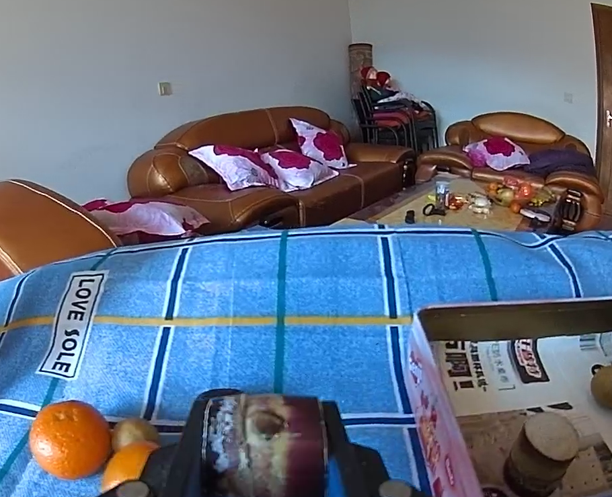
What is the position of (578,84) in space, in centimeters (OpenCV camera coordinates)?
(263.7, -167.5, 310.6)

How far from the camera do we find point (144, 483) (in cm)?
7.3

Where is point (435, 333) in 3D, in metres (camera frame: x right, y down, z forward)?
(0.083, 0.052, 0.248)

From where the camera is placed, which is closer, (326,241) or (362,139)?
(326,241)

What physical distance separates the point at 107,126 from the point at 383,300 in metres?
2.37

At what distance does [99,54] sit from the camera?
79.40 inches

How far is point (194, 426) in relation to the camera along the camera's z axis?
0.09m

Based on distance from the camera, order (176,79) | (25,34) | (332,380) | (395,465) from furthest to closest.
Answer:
(176,79), (25,34), (332,380), (395,465)

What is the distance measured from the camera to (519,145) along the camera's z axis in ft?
10.49

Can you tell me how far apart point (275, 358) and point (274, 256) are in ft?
0.27

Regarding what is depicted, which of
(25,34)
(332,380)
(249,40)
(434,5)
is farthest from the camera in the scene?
(434,5)

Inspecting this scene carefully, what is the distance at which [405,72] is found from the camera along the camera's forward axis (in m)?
4.00

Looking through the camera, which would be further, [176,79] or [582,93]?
[582,93]

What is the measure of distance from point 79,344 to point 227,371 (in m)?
0.12

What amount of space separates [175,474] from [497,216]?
1.78 metres

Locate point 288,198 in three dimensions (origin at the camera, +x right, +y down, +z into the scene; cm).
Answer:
(-8.6, -26.1, 211.9)

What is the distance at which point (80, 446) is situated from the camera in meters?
0.16

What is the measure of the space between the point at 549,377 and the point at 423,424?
0.11 metres

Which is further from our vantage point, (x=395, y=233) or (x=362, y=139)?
(x=362, y=139)

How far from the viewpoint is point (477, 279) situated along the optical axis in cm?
28.8

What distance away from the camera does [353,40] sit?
13.690ft

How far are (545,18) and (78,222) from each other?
13.966 feet

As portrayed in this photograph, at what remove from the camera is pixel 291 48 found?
3.39 meters
